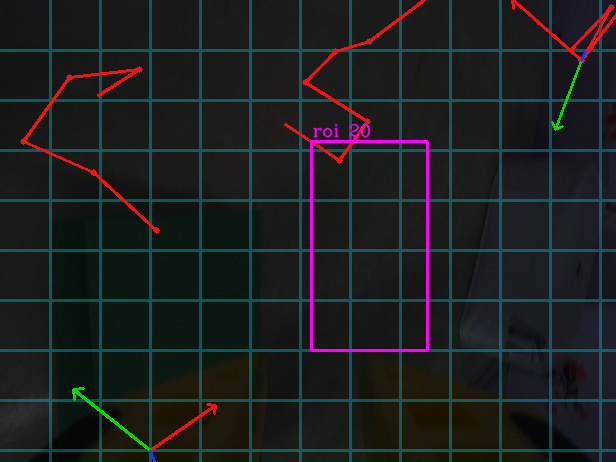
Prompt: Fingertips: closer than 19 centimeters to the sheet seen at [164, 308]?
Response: yes

